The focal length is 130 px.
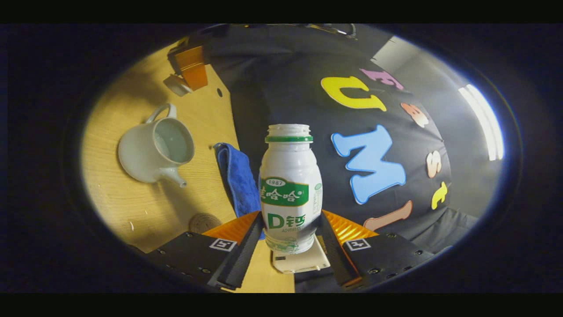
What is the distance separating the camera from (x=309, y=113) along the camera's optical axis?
0.48 m

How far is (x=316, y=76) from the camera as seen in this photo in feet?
1.50

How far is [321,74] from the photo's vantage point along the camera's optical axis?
447mm

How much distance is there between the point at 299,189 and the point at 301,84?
0.58m

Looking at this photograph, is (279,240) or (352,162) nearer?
(279,240)

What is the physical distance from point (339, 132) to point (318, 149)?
0.392 feet

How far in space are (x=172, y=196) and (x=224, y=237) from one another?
11.5 cm

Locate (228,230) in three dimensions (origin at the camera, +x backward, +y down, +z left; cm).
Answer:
(-9.6, 6.0, 4.6)

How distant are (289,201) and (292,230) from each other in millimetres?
38

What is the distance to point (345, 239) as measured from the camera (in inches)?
3.07

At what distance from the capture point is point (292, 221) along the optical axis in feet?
0.36

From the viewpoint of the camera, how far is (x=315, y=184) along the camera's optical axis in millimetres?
110

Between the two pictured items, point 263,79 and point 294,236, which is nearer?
point 294,236

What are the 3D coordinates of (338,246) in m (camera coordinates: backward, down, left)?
(-0.073, 0.063, -0.041)

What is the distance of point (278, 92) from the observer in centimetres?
48.8

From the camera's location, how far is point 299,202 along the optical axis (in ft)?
0.35

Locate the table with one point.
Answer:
(145, 211)

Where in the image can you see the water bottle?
[289, 189]

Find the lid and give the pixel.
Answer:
(176, 86)
